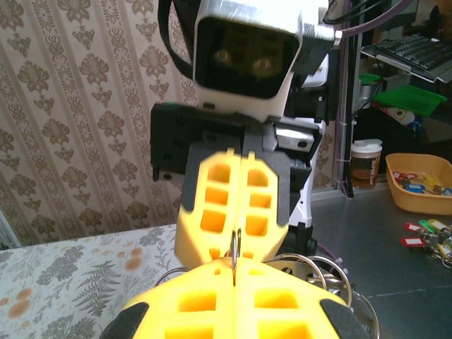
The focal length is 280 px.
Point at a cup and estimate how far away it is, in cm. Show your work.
Location: (366, 151)
Edges: (366, 140), (366, 187)
Span in pixels = 187 - 140 = 47 px
Physical span ~ 14.3 cm
Depth = focal length * physical span / span in pixels = 280 * 14.3 / 47 = 85.2 cm
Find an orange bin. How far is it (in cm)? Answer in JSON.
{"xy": [402, 162], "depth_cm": 86.2}
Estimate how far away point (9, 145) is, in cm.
70.4
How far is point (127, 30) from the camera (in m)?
0.617
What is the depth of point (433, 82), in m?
0.567
